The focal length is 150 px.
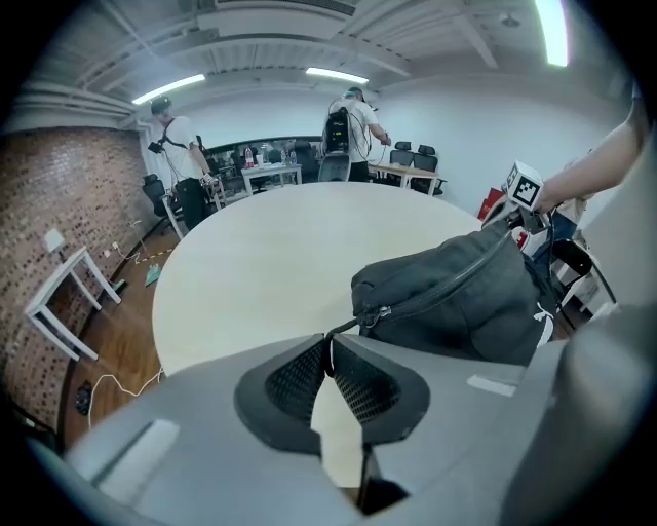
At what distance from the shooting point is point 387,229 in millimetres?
360

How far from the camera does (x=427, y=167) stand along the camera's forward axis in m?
2.38

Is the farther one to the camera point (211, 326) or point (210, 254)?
point (210, 254)

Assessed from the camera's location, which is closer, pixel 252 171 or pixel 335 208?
pixel 335 208

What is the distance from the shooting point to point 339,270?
9.70 inches

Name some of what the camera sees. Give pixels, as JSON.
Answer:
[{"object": "slider", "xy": [383, 312]}, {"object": "thin pull cord", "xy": [345, 328]}]

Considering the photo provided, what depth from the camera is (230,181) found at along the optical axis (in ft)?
11.20

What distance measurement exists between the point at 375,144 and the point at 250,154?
327.1 centimetres

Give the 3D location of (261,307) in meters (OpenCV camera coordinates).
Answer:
(-0.088, 0.064, 0.189)

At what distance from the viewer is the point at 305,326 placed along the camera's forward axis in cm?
17.3

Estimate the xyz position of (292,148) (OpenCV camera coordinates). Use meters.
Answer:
(-0.638, -1.962, 2.365)

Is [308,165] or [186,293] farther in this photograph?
[308,165]

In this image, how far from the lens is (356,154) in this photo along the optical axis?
1.31 metres

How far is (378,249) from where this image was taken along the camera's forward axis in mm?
295

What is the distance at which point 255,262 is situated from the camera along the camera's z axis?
10.30 inches

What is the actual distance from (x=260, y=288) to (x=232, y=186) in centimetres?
456.3

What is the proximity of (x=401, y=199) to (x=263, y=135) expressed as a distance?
13.602ft

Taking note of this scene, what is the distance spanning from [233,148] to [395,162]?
369.2cm
